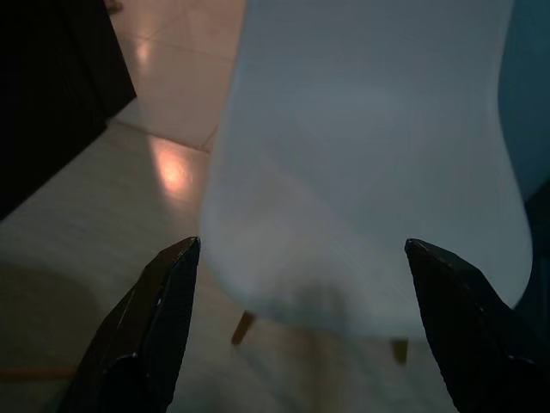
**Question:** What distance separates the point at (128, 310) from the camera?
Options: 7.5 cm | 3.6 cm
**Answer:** 7.5 cm

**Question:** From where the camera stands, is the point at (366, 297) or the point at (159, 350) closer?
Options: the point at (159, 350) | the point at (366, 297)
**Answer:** the point at (159, 350)

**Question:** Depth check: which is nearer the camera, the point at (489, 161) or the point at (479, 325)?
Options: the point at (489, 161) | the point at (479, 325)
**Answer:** the point at (479, 325)

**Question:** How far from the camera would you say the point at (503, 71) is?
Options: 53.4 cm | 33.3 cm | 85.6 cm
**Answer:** 53.4 cm

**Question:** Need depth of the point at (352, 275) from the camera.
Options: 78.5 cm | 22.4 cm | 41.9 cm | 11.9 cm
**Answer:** 41.9 cm

